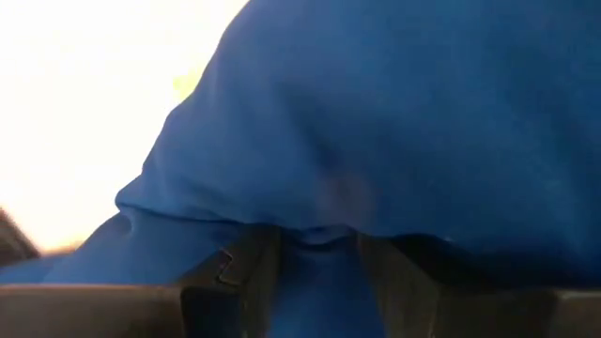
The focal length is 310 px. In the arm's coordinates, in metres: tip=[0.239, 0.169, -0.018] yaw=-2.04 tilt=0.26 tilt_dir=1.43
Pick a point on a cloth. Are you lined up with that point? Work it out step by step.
Cloth: at (394, 141)
Where the gripper would land: (327, 222)
Gap right in the picture ≈ 0.018 m
Gap up in the picture ≈ 0.038 m
Picture right, in the arm's axes = (cos(yaw), sin(yaw)) = (cos(-2.04), sin(-2.04)) = (-0.452, -0.892)
Picture up, in the arm's axes = (-sin(yaw), cos(yaw)) = (0.892, -0.452)
Move = gap right · picture right + gap up · picture up = 0.018 · (-0.452, -0.892) + 0.038 · (0.892, -0.452) = (0.026, -0.033) m
Goal = tip + move = (0.239, 0.169) + (0.026, -0.033) = (0.265, 0.136) m
Length of the move = √(0.026² + (-0.033)²) = 0.042 m
Lined up (within 0.02 m)? 0.042 ≥ 0.02, so no
